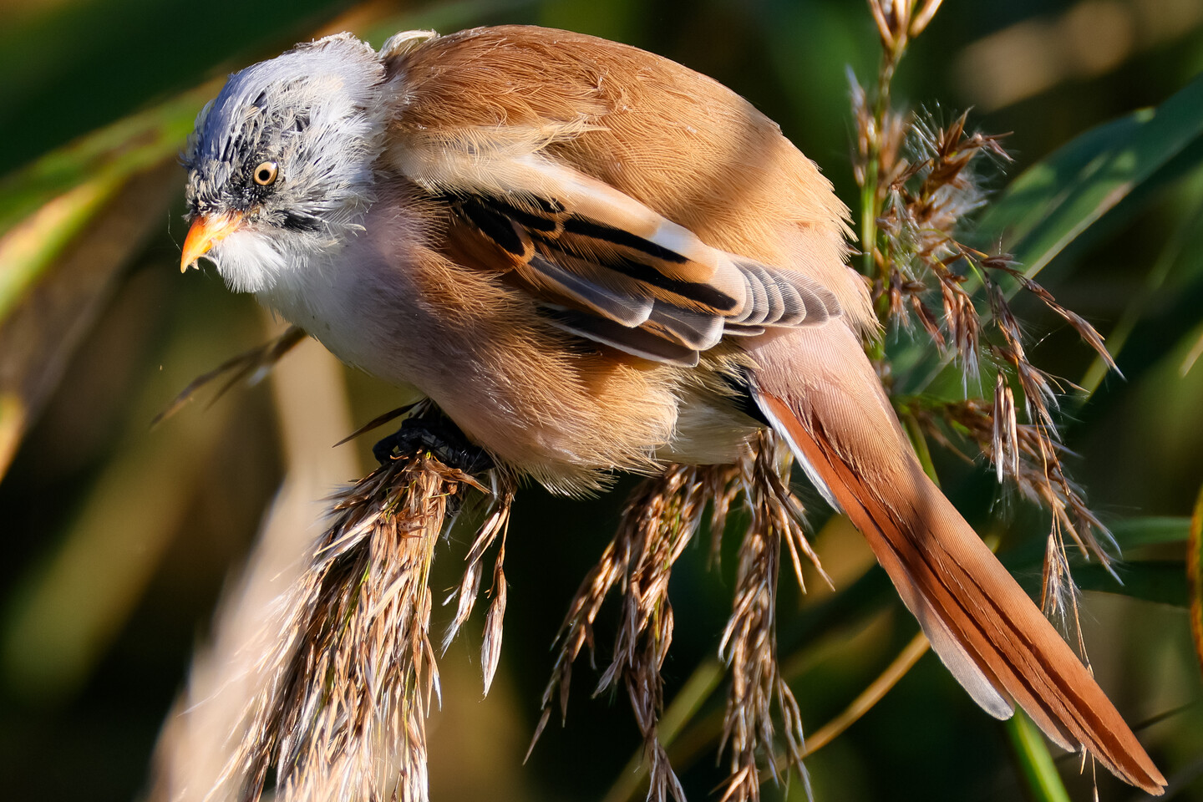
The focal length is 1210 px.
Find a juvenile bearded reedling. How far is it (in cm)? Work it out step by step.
Position in the image: (607, 293)
Endpoints: (246, 70), (1164, 784)
Apparent span = sqrt((1164 - 246)^2 + (784 - 70)^2) = 1163 px
True span: about 14.5 cm
Depth = focal length * true span / apparent span = 1210 * 14.5 / 1163 = 15.1 cm
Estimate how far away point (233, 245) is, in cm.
15.8
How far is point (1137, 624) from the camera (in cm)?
20.5
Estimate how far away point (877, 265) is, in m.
0.153
